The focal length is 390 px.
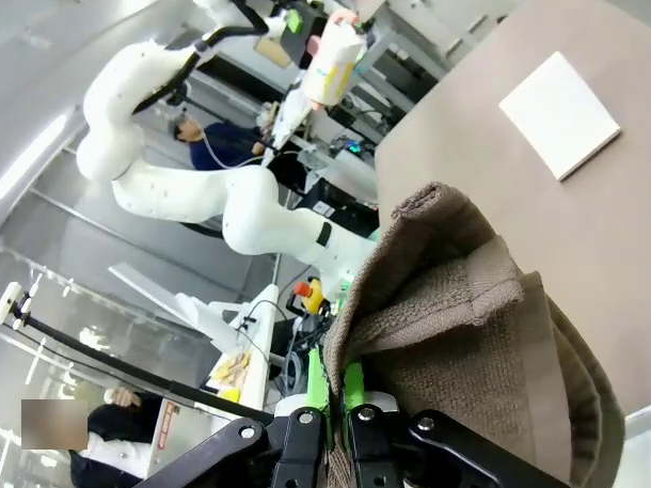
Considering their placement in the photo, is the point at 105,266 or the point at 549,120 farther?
the point at 105,266

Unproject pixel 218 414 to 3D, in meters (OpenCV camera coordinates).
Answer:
(-0.328, 0.521, 1.088)

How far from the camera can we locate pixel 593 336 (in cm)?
30.1

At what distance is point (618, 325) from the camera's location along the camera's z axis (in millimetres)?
282

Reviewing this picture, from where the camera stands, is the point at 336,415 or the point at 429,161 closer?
the point at 336,415

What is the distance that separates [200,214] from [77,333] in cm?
227.1

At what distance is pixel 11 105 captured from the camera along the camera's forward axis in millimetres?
1741

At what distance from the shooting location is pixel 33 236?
235.0 centimetres

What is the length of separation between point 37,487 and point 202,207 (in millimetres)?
2400

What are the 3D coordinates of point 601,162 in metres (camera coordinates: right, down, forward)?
(0.318, -0.095, 0.365)

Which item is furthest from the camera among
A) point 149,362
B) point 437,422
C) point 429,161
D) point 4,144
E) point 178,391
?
point 149,362

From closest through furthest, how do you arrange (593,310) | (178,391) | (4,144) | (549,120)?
1. (593,310)
2. (549,120)
3. (178,391)
4. (4,144)

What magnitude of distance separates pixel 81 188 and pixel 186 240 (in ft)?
3.413

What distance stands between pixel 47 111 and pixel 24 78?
57.8 cm

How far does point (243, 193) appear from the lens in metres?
0.745

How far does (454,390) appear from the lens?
0.406 feet

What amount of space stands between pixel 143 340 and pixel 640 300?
294.9cm

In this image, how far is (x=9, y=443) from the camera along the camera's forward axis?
1.640 metres

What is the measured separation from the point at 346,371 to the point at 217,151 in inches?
99.82

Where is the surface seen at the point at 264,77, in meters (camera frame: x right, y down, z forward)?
(-0.814, -2.232, 4.882)

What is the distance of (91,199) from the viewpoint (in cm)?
280.8

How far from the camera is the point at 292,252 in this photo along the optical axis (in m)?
0.822

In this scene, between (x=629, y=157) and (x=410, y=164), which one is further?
(x=410, y=164)
